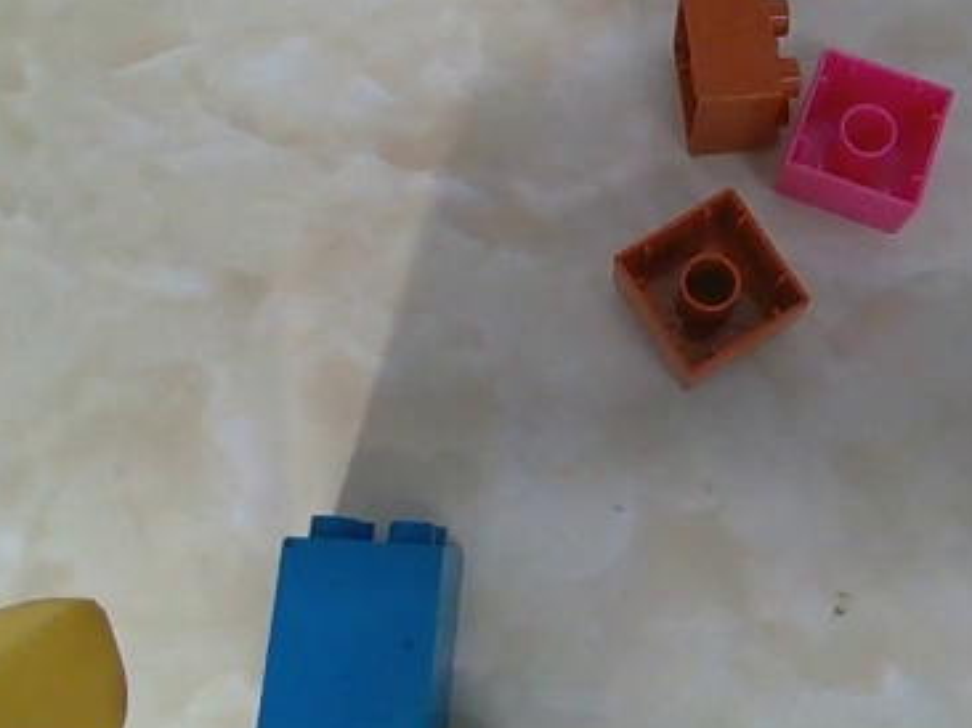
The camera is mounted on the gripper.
Would a small leftward step of the gripper, as seen by the wrist camera, shrink its side-to-side gap to the magenta-pink lego near (x=869, y=126)?
no
Measuring the magenta-pink lego near (x=869, y=126)'s sideways offset from the gripper along the camera's right-to-left axis, is it positive or negative?
negative
Taking x to grow rightward, would the offset dx = x_centre - x_object for the orange-brown lego near (x=739, y=86) be positive or negative?
negative
